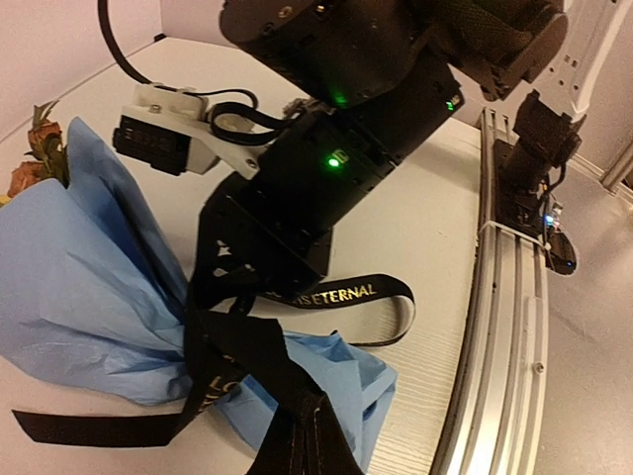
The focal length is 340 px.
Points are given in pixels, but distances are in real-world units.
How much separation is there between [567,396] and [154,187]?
501 mm

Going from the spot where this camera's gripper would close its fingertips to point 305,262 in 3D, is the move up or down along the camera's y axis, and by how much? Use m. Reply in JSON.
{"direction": "up", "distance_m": 0.038}

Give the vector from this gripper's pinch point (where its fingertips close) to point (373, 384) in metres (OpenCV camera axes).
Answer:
(0.046, 0.058, 0.128)

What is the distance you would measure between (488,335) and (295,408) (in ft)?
0.918

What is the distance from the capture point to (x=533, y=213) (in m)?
0.384

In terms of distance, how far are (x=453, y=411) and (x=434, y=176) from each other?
29.9cm

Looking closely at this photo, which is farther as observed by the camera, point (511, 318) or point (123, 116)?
point (511, 318)

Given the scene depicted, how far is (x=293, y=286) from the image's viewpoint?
0.159 meters

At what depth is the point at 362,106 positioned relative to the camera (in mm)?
139

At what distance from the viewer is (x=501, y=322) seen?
0.951ft

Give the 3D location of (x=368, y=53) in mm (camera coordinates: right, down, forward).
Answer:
(19, -57, 97)

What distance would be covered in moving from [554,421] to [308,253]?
295 mm

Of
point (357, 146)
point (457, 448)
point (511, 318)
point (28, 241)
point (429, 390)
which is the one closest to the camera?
point (357, 146)

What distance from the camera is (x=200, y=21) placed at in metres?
0.626

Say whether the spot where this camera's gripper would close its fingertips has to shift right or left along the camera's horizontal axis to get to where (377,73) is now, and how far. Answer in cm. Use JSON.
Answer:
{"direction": "right", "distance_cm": 2.3}

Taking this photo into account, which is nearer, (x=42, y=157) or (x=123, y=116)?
(x=123, y=116)

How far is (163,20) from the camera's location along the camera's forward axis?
650 millimetres

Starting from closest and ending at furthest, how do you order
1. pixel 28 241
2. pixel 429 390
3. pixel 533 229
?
1. pixel 28 241
2. pixel 429 390
3. pixel 533 229

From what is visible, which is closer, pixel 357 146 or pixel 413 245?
pixel 357 146

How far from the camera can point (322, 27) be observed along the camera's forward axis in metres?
0.085

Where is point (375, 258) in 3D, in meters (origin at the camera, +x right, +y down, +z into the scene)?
(0.068, 0.027, 0.334)

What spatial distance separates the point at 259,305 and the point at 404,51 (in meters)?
0.236

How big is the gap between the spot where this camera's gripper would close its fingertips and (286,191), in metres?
0.100

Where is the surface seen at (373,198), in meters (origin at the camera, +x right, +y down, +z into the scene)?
(0.076, -0.039, 0.387)

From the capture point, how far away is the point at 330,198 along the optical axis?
0.531 ft

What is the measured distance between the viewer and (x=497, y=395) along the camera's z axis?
0.243 meters

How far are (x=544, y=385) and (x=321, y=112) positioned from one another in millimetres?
316
